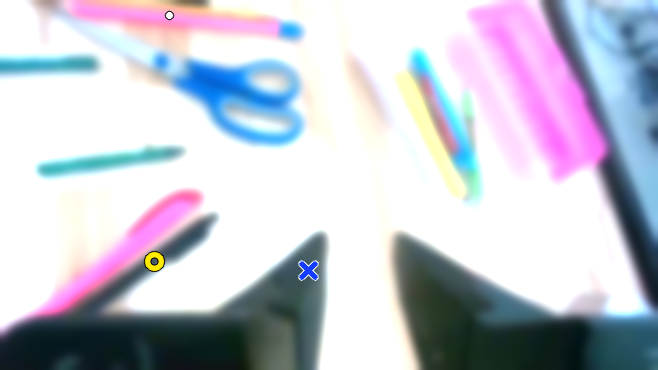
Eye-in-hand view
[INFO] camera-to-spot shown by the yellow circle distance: 22 cm
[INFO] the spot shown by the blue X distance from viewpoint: 8 cm
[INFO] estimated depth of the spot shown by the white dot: 26 cm
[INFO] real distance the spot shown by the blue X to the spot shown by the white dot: 27 cm
